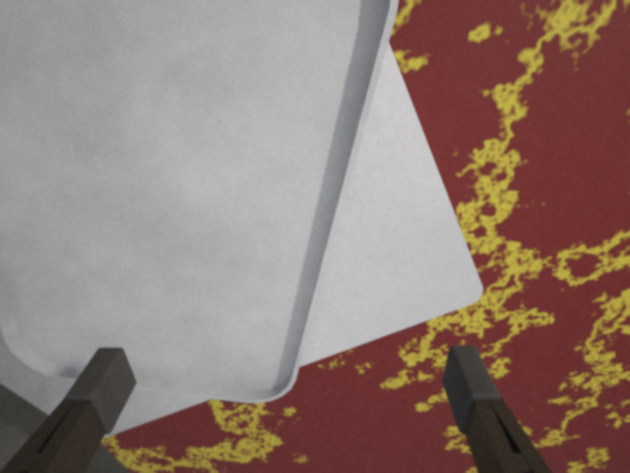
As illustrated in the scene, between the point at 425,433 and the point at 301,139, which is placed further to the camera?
the point at 425,433

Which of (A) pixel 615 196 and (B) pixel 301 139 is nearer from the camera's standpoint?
(B) pixel 301 139

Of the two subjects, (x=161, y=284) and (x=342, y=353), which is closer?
(x=161, y=284)

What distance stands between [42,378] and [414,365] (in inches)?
11.98

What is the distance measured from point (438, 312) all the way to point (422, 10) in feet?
0.62

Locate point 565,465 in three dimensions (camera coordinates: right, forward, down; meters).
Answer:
(0.255, 0.372, 0.233)

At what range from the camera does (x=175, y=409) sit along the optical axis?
0.32 m

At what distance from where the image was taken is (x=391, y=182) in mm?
209

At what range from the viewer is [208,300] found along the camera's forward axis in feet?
0.82

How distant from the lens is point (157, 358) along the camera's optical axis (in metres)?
0.28

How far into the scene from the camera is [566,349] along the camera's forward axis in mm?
284

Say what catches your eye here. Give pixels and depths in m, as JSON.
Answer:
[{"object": "tray", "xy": [177, 181], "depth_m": 0.206}]

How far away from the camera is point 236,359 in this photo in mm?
282

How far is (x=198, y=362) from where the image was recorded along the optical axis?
284 mm

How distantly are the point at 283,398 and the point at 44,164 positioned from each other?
24.7cm

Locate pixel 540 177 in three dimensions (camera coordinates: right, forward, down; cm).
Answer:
(13.0, 21.1, -3.4)

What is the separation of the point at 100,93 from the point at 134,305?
0.14 meters

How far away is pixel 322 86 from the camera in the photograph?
7.07 inches
